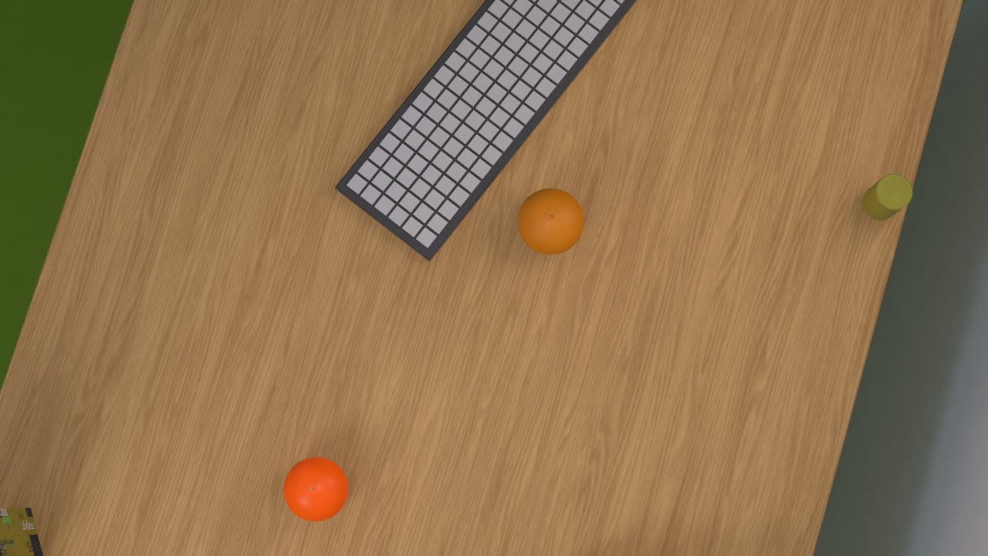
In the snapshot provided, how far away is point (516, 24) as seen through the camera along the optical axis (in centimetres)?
178.7

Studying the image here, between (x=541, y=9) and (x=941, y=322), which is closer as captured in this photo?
(x=541, y=9)

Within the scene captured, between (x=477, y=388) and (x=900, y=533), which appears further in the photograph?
(x=900, y=533)

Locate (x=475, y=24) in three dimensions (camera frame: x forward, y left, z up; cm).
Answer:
(179.0, 2.0, 27.7)

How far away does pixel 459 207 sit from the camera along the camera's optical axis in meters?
1.762

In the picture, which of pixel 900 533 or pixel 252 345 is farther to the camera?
pixel 900 533

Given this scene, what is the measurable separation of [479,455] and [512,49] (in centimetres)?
44.1

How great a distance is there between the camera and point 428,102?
5.822 ft

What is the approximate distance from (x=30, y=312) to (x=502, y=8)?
0.607m

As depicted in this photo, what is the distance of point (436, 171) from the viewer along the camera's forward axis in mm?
1764

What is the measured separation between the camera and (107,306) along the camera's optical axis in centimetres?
176.1

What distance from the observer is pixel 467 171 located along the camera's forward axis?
1.767m

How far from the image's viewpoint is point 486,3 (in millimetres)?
1793

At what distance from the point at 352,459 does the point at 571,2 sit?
1.798 feet

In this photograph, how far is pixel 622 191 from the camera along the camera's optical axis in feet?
5.835

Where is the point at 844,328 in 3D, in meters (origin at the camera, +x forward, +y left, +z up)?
(1.758, -0.376, -0.054)

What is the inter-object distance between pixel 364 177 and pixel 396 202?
44mm

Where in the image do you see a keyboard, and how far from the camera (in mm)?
(475, 113), 1773 mm
